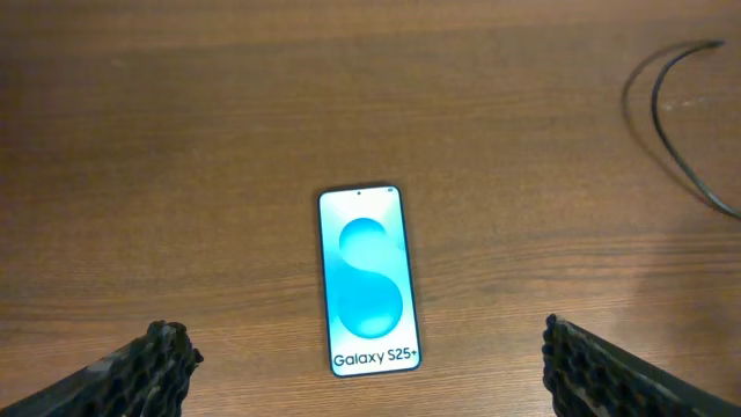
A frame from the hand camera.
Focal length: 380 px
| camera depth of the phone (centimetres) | 32.4 |
